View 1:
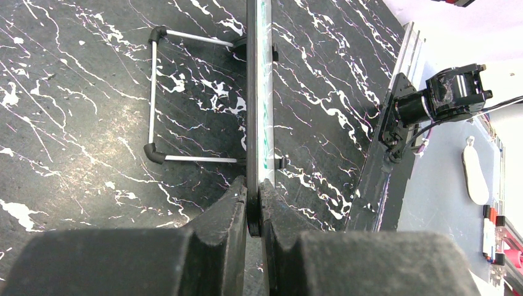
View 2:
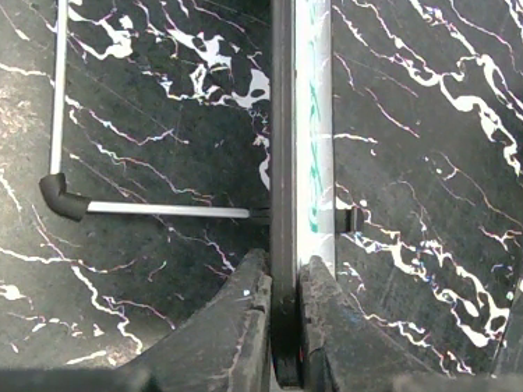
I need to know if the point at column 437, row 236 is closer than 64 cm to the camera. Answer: yes
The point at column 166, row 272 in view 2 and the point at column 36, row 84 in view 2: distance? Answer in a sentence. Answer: Measured point to point, the point at column 166, row 272 in view 2 and the point at column 36, row 84 in view 2 are 11.0 cm apart.
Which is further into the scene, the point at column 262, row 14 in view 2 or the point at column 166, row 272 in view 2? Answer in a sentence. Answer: Of the point at column 262, row 14 in view 2 and the point at column 166, row 272 in view 2, the one with the larger depth is the point at column 262, row 14 in view 2.
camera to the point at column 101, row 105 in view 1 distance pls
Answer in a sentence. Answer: The camera is separated from the point at column 101, row 105 in view 1 by 26.3 cm.
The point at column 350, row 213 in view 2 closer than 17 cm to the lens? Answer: no
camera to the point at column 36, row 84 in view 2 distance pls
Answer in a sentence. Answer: The point at column 36, row 84 in view 2 has a depth from the camera of 29.1 cm.
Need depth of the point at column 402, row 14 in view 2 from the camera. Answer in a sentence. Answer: The distance between the lens and the point at column 402, row 14 in view 2 is 42.3 cm.
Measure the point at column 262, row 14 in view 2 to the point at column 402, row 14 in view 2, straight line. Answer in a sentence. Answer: The vector from the point at column 262, row 14 in view 2 to the point at column 402, row 14 in view 2 has a length of 11.8 cm.
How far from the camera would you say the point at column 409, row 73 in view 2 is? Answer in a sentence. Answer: The point at column 409, row 73 in view 2 appears at a camera distance of 41.5 cm.
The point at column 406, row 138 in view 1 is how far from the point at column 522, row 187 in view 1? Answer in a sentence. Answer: A straight line from the point at column 522, row 187 in view 1 to the point at column 406, row 138 in view 1 would be 69.4 cm long.
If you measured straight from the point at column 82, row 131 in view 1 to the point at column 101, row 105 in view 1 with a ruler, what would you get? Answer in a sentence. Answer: Measured in 3D, the distance from the point at column 82, row 131 in view 1 to the point at column 101, row 105 in view 1 is 3.0 cm.
